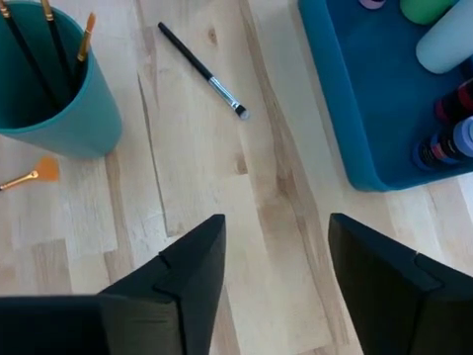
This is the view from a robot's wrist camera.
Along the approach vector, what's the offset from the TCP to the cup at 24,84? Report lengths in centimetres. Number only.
16.3

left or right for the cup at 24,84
left

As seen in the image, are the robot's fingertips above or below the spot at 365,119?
below

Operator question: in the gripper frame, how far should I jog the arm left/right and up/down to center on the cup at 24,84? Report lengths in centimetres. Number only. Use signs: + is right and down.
[-19.1, -3.5]

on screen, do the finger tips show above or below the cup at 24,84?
below

